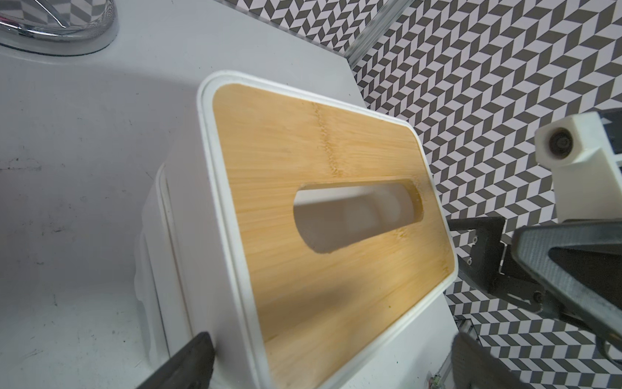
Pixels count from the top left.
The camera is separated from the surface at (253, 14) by 507 mm.
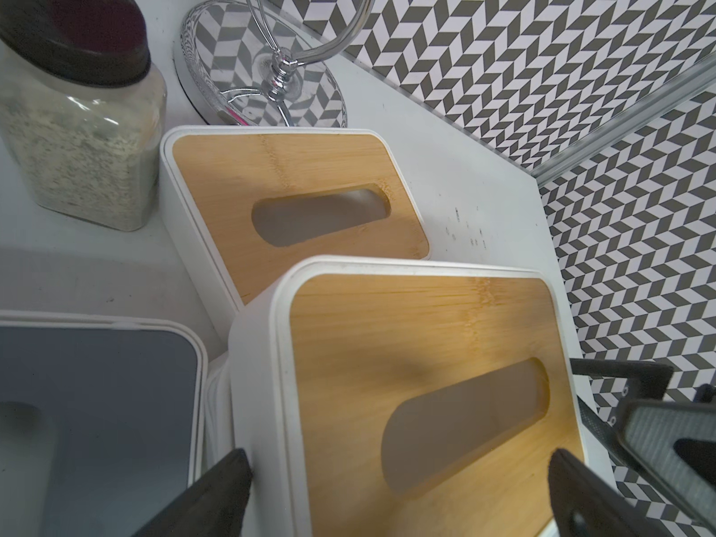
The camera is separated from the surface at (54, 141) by 138 mm.
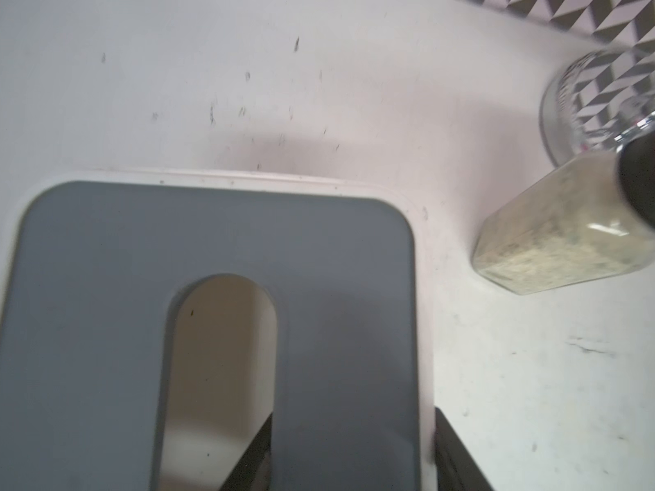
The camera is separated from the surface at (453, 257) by 214 mm.
